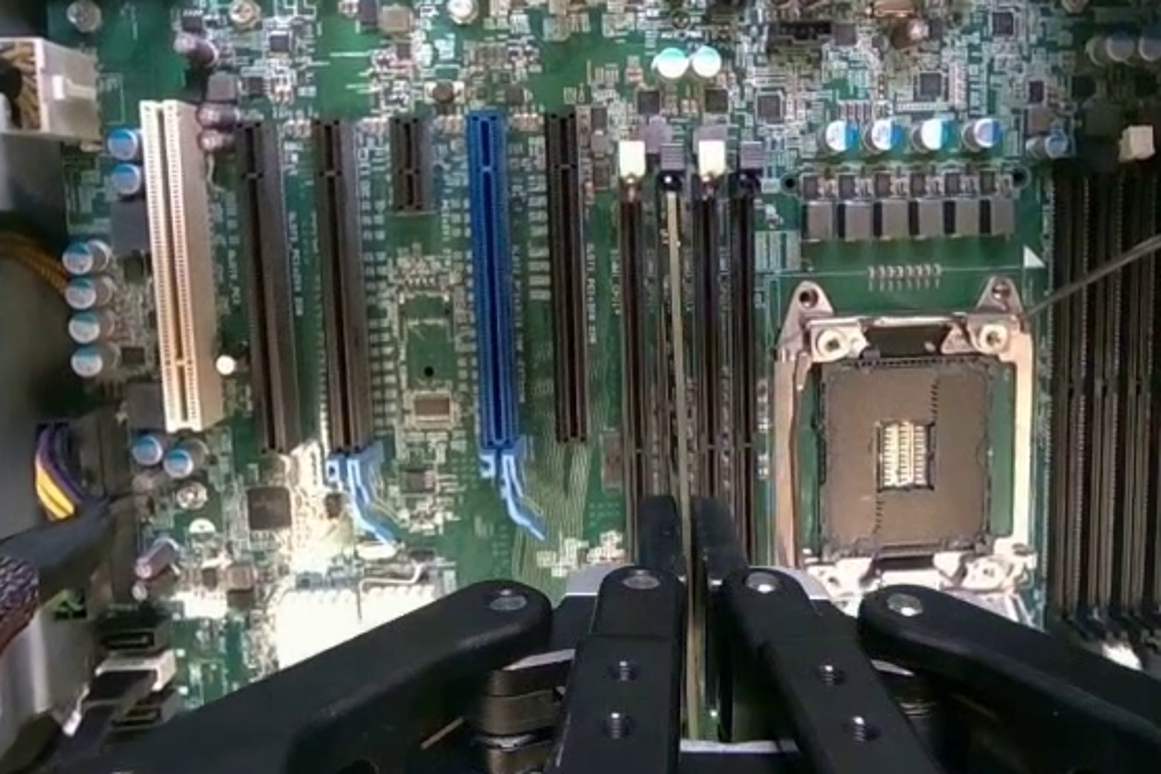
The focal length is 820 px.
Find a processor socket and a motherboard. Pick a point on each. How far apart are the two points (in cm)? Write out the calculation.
Processor socket: at (906, 429), depth ~ 23.8 cm
Motherboard: at (433, 348), depth ~ 23.2 cm
Offset in the image plane ~ 13.8 cm
Depth offset = 23.8 - 23.2 = 0.6 cm
Distance = sqrt(offset in the image plane**2 + depth offset**2) = sqrt(13.8**2 + 0.6**2) = 13.8 cm
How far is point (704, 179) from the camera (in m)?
0.220
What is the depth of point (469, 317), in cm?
23.2
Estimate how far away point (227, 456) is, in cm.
23.2
